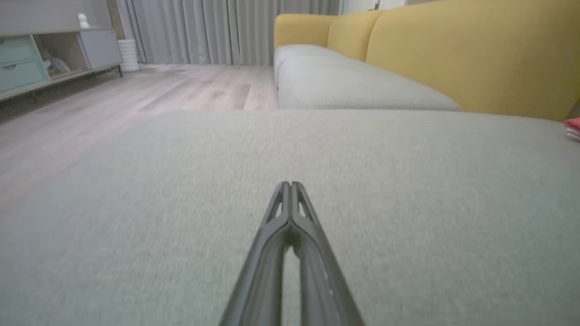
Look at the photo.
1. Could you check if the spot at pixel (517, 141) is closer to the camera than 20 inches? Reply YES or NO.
YES
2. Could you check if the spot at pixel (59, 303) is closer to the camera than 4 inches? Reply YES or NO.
NO
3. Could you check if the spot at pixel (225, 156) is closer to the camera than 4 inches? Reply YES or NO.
NO
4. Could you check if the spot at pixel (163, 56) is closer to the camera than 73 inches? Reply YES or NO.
NO
